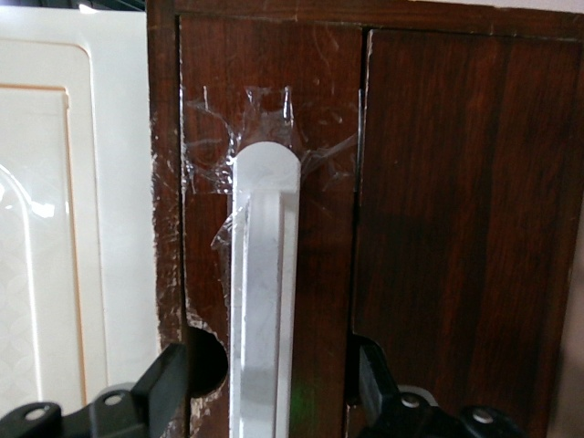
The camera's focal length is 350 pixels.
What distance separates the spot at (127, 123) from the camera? The camera is separated from the spot at (127, 123) by 6.4 in.
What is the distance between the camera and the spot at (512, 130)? The camera is separated from the spot at (512, 130) by 6.4 in.
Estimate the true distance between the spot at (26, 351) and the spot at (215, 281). The direct distance between the spot at (26, 351) and the spot at (215, 281) works out to 4.3 in.
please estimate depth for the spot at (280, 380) The estimated depth of the spot at (280, 380) from the camera is 5.9 in.
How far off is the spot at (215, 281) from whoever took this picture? The estimated depth of the spot at (215, 281) from the camera is 6.7 in.
